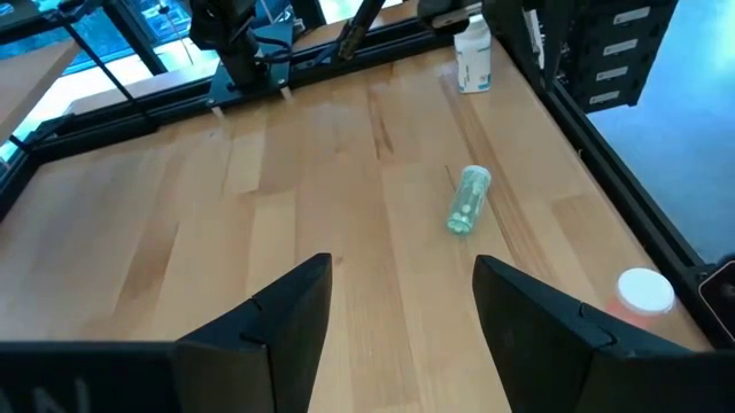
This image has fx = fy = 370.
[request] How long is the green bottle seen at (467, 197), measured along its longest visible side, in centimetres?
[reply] 6.4 centimetres
